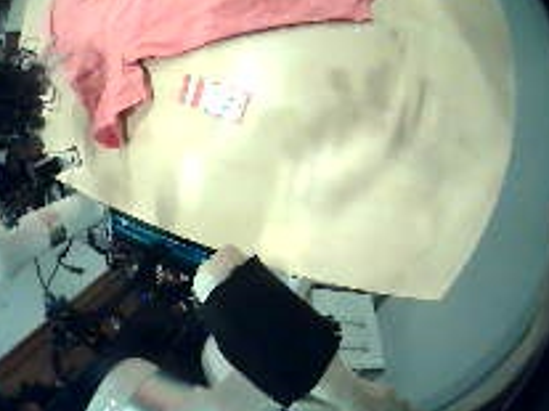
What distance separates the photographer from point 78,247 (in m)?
1.316

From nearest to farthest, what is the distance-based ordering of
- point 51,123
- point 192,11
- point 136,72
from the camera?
point 192,11
point 136,72
point 51,123

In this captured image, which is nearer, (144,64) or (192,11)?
(192,11)

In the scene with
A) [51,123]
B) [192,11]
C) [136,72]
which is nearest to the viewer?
[192,11]

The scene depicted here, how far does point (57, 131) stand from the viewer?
0.260 m

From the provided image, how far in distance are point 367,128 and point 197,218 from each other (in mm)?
270

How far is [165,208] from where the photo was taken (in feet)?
0.994

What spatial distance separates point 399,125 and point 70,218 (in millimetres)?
603

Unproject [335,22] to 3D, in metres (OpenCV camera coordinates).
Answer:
(0.085, -0.199, 0.172)

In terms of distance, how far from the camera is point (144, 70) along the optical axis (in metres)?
0.205

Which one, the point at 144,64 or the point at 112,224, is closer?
the point at 144,64

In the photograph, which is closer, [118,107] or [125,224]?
[118,107]

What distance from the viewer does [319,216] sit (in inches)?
10.89

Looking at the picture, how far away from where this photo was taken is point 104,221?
1.288ft

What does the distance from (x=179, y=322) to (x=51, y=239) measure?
0.450 meters

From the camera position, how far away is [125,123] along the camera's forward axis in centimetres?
24.3

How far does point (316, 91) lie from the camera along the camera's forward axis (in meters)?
0.210

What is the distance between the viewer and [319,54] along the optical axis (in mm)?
191

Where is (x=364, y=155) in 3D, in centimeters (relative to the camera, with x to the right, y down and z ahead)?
(11.2, -5.7, 23.6)

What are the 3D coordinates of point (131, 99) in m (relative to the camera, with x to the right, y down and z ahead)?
(-0.186, -0.141, 0.196)

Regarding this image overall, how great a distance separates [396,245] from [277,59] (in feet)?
0.974

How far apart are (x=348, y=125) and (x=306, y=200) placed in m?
0.106

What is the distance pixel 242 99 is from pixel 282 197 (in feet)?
0.447
